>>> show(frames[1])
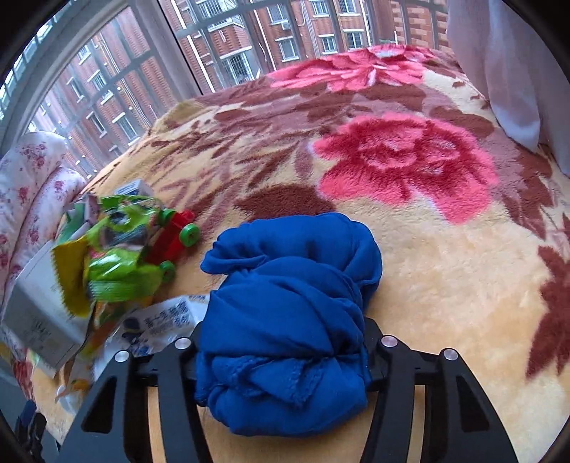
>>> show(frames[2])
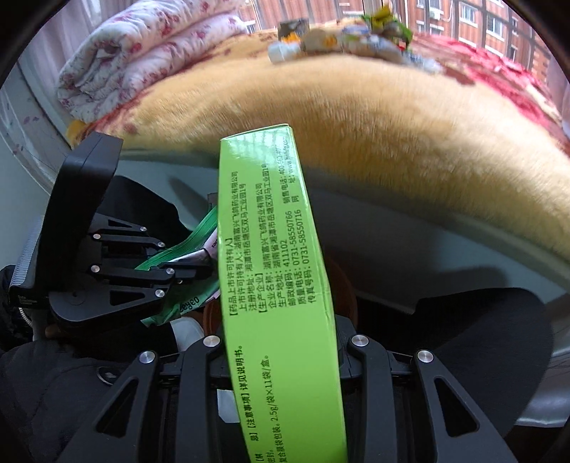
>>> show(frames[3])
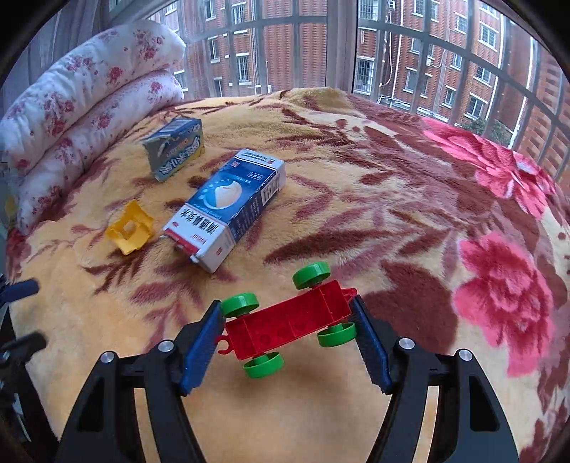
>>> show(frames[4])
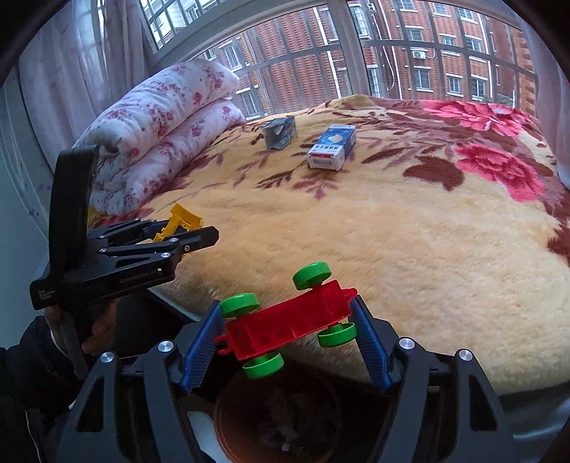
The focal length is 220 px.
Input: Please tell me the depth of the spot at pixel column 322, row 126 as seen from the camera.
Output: It's about 0.477 m away.
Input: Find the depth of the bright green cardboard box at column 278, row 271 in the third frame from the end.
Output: That's 0.075 m.
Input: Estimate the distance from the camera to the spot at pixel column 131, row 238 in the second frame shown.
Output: 0.154 m or so.
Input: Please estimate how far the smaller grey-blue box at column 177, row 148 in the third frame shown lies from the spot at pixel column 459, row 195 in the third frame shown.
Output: ~0.366 m
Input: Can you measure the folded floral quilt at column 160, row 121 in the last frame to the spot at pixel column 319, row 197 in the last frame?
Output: Looks like 0.482 m.
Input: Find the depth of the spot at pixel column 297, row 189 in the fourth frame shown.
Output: The depth is 0.313 m.
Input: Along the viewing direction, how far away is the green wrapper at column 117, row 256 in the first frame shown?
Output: I'd say 0.098 m.
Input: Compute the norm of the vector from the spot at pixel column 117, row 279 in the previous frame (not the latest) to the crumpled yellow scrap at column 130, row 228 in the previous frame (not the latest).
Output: Best guess: 0.061 m.
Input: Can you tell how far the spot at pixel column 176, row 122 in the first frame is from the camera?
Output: Maybe 0.368 m.
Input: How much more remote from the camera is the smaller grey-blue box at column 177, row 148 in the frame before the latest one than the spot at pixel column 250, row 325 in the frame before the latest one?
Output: Roughly 0.124 m.
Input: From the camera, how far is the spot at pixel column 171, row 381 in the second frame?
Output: It's roughly 0.066 m from the lens.
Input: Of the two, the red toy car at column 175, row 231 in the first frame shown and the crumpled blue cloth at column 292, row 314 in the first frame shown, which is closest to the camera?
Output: The crumpled blue cloth, it seems.
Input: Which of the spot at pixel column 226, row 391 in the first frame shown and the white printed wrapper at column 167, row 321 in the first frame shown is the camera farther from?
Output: The white printed wrapper at column 167, row 321 in the first frame shown, I'd say.
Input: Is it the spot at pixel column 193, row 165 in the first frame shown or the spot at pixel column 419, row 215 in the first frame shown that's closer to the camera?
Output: The spot at pixel column 419, row 215 in the first frame shown, by the look of it.
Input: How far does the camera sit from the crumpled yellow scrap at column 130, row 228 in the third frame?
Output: About 0.192 m.
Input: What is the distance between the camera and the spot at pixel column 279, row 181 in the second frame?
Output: That's 0.085 m.
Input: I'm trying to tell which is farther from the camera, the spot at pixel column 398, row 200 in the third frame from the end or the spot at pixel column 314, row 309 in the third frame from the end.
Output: That's the spot at pixel column 398, row 200 in the third frame from the end.
